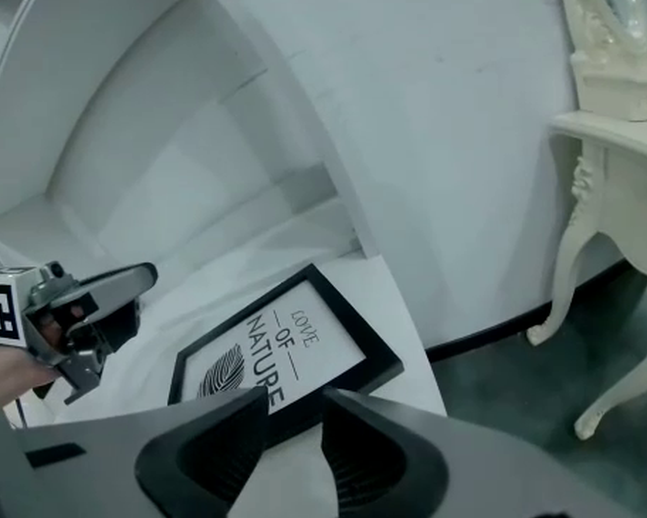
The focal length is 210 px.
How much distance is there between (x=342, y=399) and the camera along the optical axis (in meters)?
0.084

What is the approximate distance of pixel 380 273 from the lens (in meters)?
0.206

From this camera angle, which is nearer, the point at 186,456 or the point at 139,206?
the point at 186,456

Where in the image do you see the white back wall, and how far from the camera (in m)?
[192, 97], 0.309 m

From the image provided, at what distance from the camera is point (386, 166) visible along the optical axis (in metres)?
0.383

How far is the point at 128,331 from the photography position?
173 mm

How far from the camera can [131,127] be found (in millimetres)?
312

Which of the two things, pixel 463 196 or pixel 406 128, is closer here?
pixel 406 128

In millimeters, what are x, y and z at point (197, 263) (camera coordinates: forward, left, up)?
(466, 303, -6)

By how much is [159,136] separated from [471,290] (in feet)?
2.767

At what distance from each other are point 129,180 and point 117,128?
0.125 meters

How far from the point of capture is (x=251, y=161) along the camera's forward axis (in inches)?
15.08

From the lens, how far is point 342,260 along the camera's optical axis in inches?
9.80

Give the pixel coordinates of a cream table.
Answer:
(646,155)

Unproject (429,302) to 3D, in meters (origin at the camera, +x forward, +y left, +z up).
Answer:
(0.563, -0.293, -0.116)

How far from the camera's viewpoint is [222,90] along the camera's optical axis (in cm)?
31.1

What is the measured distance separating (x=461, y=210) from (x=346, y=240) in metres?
0.337

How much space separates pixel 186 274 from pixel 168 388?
1.153 feet

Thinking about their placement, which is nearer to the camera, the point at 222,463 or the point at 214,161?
the point at 222,463
